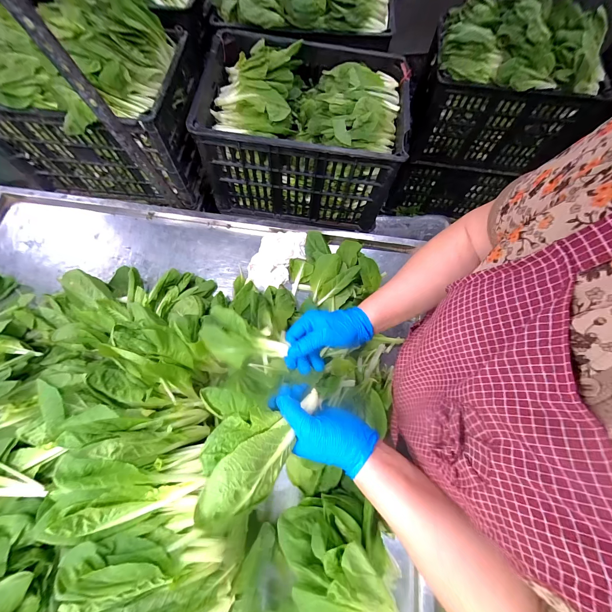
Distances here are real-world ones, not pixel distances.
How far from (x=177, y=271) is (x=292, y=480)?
48.7cm

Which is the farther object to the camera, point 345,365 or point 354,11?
point 354,11

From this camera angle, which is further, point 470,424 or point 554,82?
point 554,82

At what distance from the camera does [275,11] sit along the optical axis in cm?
61.2

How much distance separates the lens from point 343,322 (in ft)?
1.275

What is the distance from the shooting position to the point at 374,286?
57.4cm

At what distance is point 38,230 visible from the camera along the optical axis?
24.97 inches

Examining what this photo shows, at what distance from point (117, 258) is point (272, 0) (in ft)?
2.239

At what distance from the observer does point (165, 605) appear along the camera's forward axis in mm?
312

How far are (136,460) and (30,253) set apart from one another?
0.591 meters

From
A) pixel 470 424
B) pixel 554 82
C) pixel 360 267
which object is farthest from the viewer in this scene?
pixel 554 82

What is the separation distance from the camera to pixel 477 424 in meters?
0.226

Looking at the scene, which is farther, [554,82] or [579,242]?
[554,82]

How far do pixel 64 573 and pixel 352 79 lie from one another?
926 mm

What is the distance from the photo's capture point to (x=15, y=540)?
0.301m

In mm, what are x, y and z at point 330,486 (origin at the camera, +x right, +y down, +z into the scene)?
(42, 313, 463)

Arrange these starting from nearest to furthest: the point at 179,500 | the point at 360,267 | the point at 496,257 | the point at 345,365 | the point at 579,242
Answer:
the point at 579,242, the point at 496,257, the point at 179,500, the point at 345,365, the point at 360,267

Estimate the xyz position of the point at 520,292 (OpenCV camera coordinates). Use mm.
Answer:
(178, -11, 221)

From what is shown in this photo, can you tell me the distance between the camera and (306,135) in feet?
2.105

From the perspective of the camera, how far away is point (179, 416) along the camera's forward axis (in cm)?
40.7

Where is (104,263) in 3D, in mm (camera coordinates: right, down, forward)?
(-466, -98, 618)

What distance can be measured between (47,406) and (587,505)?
21.40 inches

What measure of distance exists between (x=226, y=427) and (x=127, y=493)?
0.164 meters
